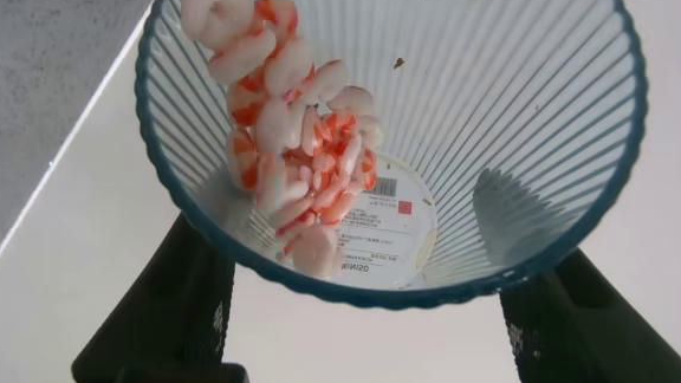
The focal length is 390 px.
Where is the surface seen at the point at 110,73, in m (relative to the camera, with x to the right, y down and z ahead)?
(-0.192, -0.098, 0.315)

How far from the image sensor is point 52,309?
0.42 meters

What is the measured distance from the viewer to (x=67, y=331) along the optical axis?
17.04 inches

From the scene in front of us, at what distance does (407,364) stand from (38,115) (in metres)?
0.38

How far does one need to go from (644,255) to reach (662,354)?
352 mm

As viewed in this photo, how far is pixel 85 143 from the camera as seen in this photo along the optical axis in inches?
13.41

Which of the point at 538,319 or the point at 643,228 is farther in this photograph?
the point at 643,228

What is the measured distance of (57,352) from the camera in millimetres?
449

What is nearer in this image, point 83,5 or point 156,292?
point 156,292

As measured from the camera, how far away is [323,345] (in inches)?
14.97

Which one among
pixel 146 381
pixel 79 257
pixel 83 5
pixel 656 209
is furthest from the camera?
pixel 79 257

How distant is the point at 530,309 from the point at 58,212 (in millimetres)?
427

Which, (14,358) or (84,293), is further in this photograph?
(14,358)

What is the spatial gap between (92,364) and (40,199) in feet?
1.29

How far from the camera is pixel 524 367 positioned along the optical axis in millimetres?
92

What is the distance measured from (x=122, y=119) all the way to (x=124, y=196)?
0.07 m

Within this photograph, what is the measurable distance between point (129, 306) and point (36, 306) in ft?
1.56

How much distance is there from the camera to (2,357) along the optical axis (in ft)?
1.50

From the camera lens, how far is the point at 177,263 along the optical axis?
3.24 inches

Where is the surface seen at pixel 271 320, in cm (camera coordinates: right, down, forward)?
(-6.9, 12.9, 37.9)

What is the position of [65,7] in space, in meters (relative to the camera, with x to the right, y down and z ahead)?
(-0.163, -0.109, 0.223)

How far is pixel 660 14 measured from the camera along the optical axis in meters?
0.29

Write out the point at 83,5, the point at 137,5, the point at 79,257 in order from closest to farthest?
1. the point at 83,5
2. the point at 137,5
3. the point at 79,257
